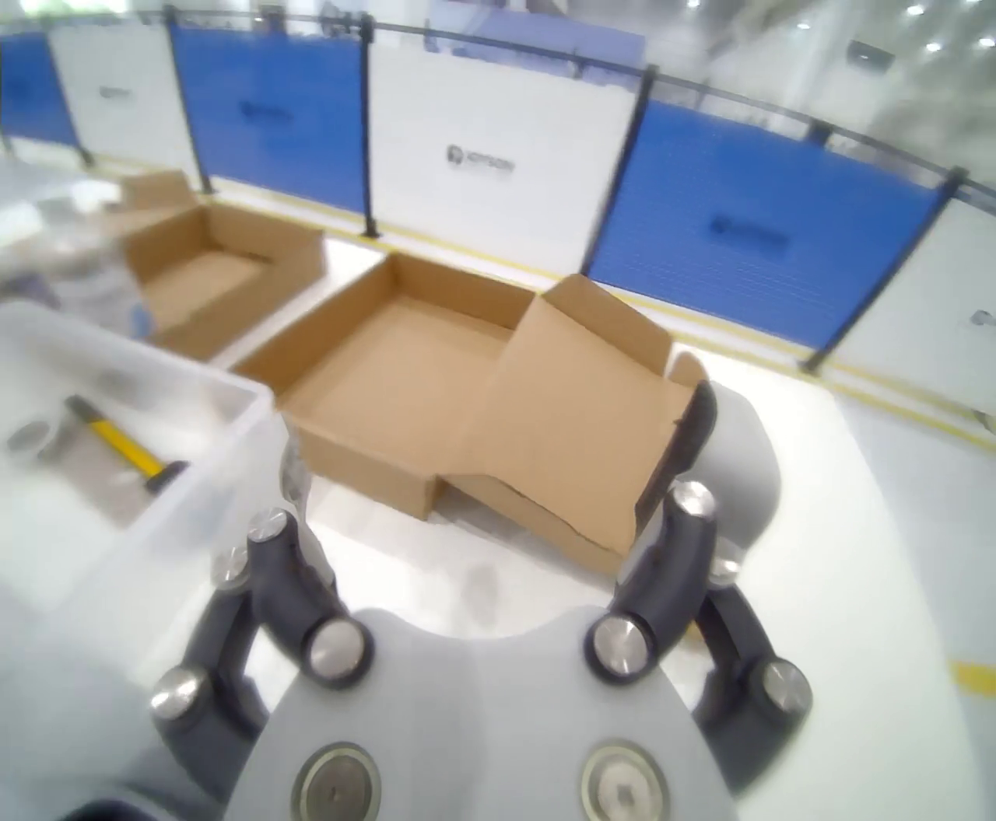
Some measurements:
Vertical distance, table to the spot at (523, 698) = 24.2 centimetres
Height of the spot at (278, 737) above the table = 23.6 centimetres
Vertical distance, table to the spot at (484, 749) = 24.2 centimetres
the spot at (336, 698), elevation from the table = 23.7 centimetres
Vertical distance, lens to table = 30.9 centimetres
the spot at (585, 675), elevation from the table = 24.3 centimetres
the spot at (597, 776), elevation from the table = 24.6 centimetres
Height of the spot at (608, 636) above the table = 24.7 centimetres
